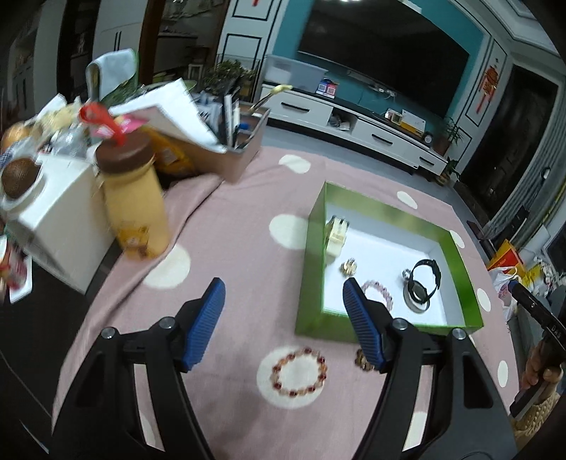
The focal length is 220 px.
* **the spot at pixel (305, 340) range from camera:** 21.5 cm
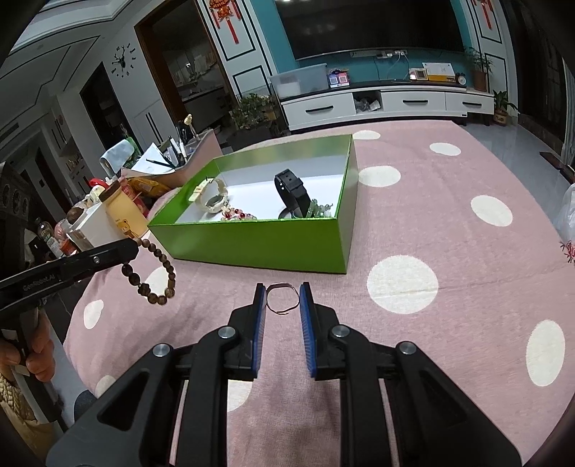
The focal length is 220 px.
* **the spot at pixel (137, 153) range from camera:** 63.4 cm
